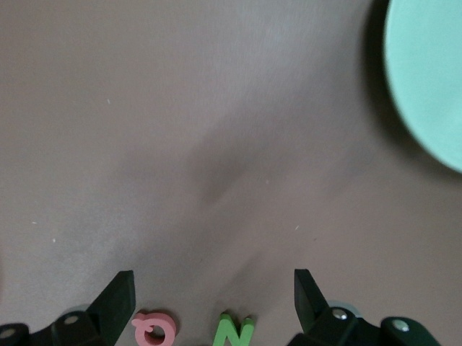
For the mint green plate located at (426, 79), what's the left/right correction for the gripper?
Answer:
Right by 156 mm.
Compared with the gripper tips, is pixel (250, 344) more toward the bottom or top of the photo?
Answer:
Bottom.
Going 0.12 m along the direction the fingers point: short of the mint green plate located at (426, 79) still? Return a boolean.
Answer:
False
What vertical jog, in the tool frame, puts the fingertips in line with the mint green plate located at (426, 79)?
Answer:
Up by 125 mm.
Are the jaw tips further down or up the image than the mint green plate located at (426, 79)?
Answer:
Down.
